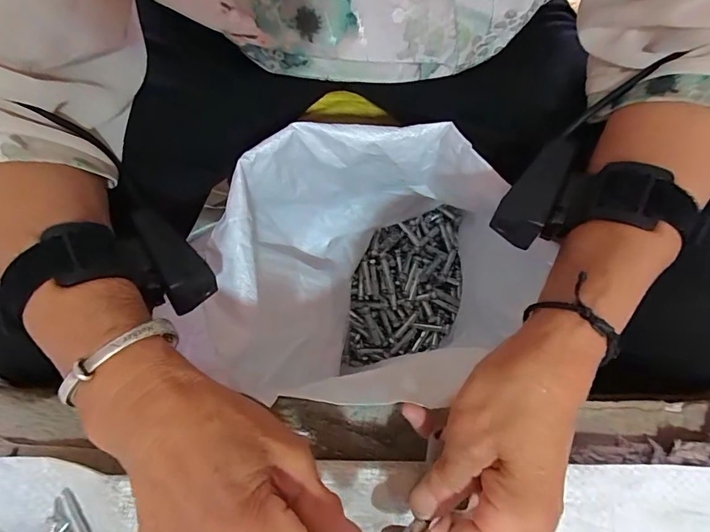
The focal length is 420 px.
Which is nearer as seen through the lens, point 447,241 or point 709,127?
point 709,127

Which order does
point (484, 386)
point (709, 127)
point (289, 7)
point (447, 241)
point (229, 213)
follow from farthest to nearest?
point (447, 241)
point (229, 213)
point (289, 7)
point (709, 127)
point (484, 386)

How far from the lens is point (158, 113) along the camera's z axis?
0.32 metres

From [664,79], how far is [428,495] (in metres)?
0.27

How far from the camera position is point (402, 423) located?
0.29 m

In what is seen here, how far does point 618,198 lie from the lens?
0.23 m

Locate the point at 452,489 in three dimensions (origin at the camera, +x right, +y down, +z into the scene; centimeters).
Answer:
(4.9, 11.2, 21.3)

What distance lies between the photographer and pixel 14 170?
0.23 metres

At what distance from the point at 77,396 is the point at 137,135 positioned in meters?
0.19

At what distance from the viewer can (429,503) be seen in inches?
8.61

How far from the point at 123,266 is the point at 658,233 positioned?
0.29 meters

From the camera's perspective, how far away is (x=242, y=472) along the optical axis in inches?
6.73

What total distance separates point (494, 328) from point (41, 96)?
1.273 ft

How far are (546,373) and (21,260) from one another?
0.26 metres

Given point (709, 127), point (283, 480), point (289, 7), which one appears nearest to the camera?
point (283, 480)

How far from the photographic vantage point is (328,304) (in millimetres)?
423

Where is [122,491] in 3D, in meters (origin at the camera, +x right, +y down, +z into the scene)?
(-0.130, 0.126, 0.237)

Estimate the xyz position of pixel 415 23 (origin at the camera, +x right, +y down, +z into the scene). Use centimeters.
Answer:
(4.0, -16.0, 27.9)

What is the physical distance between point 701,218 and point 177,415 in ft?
0.92

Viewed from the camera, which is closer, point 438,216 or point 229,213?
point 229,213

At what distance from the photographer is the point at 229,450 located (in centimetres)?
17.7

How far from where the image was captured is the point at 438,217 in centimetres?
62.5

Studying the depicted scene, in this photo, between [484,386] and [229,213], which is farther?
[229,213]
